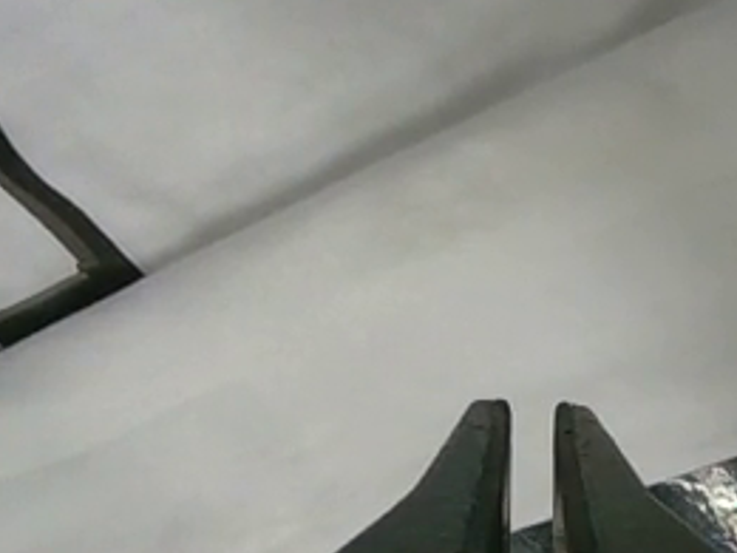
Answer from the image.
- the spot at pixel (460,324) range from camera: 234 millimeters
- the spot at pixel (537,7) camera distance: 192 millimeters
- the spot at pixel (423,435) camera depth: 253 millimeters
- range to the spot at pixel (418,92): 206 millimeters
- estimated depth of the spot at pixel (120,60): 215 millimeters
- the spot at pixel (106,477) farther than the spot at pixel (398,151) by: 66 millimeters
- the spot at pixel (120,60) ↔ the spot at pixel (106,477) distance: 111 millimeters
